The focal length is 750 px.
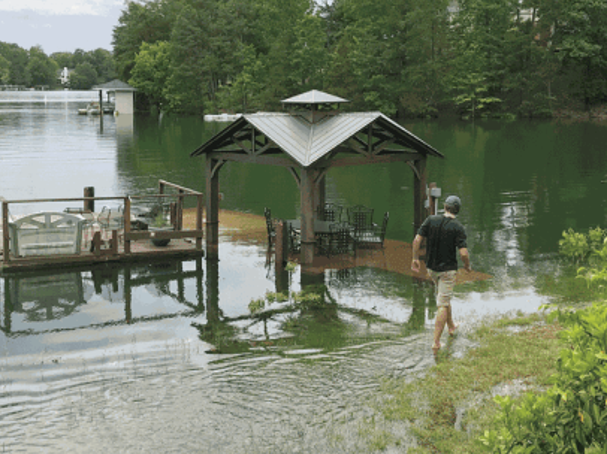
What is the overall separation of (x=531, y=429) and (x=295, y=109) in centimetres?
1473

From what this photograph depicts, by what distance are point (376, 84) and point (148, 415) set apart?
5786cm

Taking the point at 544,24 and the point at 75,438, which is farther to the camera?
the point at 544,24

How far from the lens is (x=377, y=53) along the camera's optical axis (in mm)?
64108

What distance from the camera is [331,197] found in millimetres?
26468

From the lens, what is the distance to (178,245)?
17.3m

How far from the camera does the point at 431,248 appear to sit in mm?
10059

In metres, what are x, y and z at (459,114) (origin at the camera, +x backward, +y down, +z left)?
(-66.68, -10.09, -13.90)

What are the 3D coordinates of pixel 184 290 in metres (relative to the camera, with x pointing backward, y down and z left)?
(-14.64, 1.23, 2.33)

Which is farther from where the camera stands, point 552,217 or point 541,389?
point 552,217

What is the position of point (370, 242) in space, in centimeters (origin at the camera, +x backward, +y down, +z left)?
(-1720, 34, -151)

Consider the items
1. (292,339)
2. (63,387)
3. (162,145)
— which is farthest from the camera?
(162,145)

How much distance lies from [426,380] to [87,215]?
12.2 meters

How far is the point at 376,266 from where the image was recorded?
1605 cm

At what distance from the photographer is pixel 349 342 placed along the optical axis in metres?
11.0

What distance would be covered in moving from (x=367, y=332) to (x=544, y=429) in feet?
27.1

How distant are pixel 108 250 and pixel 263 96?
55496 mm

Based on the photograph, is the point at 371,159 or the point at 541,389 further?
the point at 371,159

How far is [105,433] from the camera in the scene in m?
7.83

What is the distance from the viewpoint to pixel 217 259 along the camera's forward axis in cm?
1724

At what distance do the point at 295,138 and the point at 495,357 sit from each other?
752 centimetres

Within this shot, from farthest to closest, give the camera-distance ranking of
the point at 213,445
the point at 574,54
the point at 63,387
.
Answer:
1. the point at 574,54
2. the point at 63,387
3. the point at 213,445

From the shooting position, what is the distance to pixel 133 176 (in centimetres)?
3214
